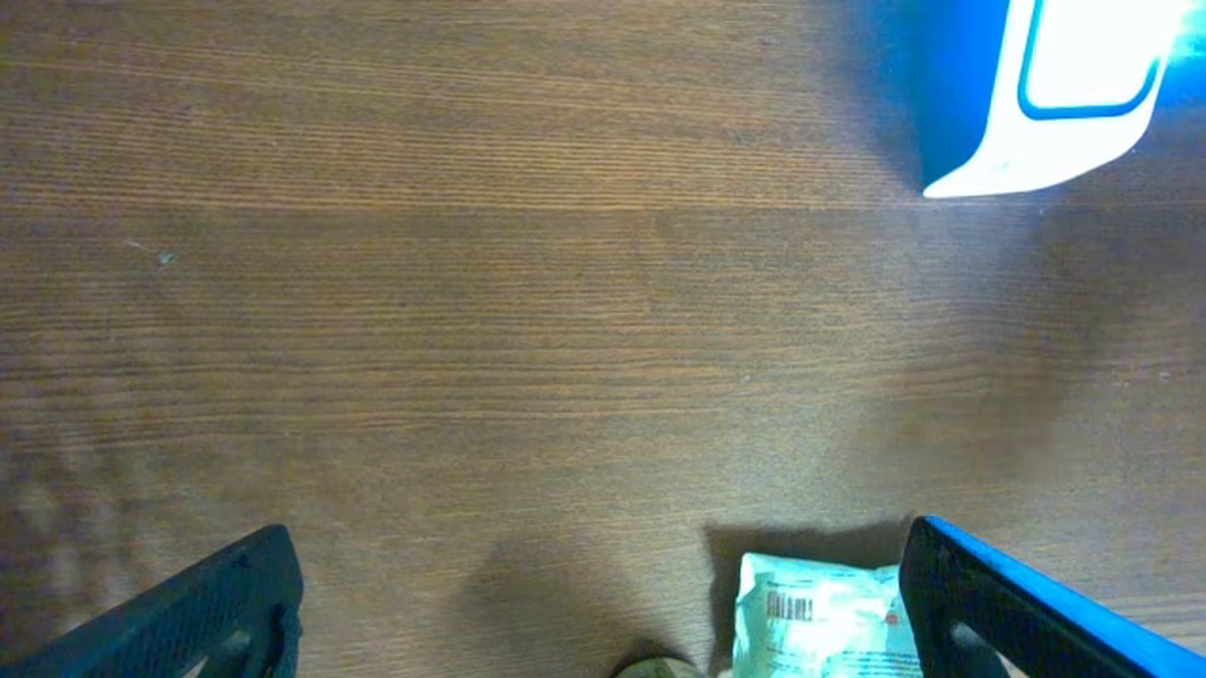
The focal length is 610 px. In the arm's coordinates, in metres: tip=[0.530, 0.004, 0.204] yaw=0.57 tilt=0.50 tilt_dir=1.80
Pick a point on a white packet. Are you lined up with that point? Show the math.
White packet: at (822, 622)
Where the gripper would land: (526, 411)
Gap right in the picture: about 0.148 m
Gap up in the picture: about -0.105 m
Picture right, in the arm's axes = (cos(yaw), sin(yaw)) = (cos(0.57), sin(0.57)) = (0.842, 0.540)
Picture up, in the arm's axes = (-sin(yaw), cos(yaw)) = (-0.540, 0.842)
Move = gap right * picture right + gap up * picture up = 0.148 * (0.842, 0.540) + (-0.105) * (-0.540, 0.842) = (0.181, -0.008) m
Goal = tip + move = (0.530, 0.004) + (0.181, -0.008) = (0.711, -0.004) m
Distance to move = sqrt(0.181^2 + (-0.008)^2) = 0.181 m
Lined up (within 0.02 m)? 0.181 >= 0.02, so no
